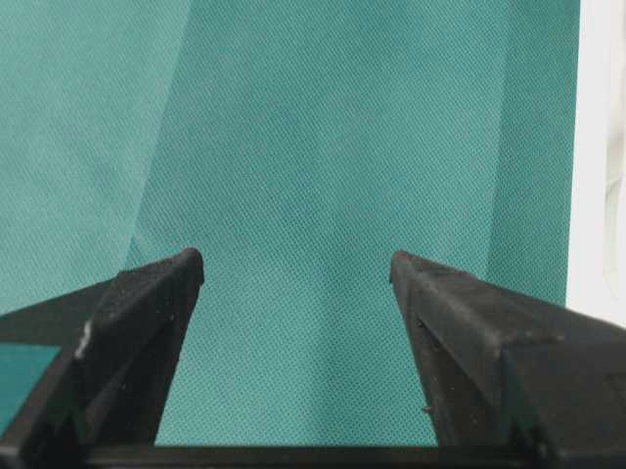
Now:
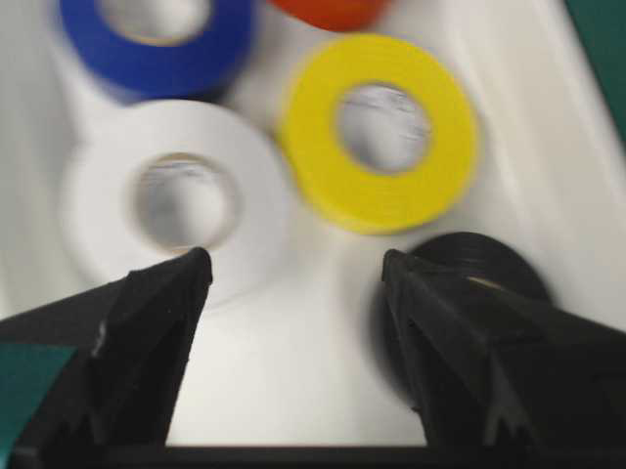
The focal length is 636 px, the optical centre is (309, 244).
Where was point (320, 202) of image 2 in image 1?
out of view
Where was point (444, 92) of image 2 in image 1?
out of view
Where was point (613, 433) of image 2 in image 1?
on the gripper
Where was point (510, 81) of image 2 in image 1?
out of view
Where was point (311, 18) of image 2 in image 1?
out of view
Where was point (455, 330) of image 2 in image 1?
on the gripper
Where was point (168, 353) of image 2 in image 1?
on the gripper
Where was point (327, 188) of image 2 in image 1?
out of view
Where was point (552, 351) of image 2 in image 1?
on the gripper
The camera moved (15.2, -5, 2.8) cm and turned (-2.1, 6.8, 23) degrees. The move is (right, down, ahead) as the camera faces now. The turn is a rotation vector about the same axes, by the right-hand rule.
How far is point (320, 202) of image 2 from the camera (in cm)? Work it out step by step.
In image 1: out of view, so can't triangulate
Depth by eye ≈ 22.9 cm
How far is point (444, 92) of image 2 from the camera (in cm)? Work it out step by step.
In image 1: out of view, so can't triangulate
Depth by eye ≈ 24.0 cm
